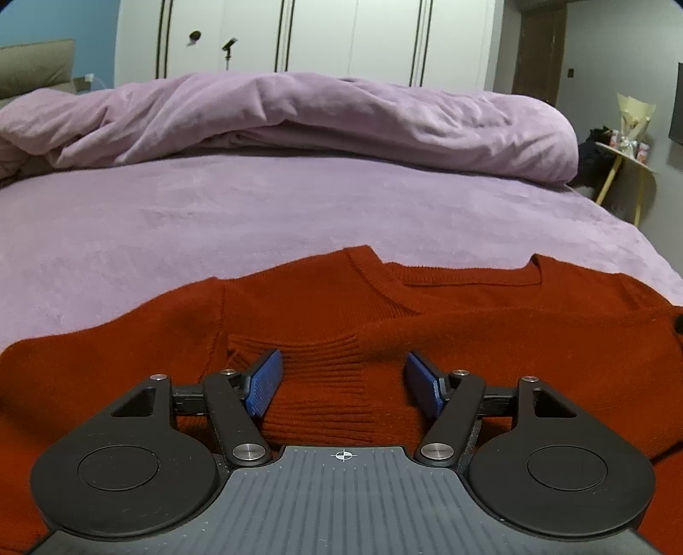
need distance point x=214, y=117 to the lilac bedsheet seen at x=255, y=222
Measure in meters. 0.357
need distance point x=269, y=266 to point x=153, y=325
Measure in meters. 0.105
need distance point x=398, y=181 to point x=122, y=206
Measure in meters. 0.384
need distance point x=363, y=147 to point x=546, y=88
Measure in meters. 3.062
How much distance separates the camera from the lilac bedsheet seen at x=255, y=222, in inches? 11.8
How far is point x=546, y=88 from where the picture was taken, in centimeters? 223.1
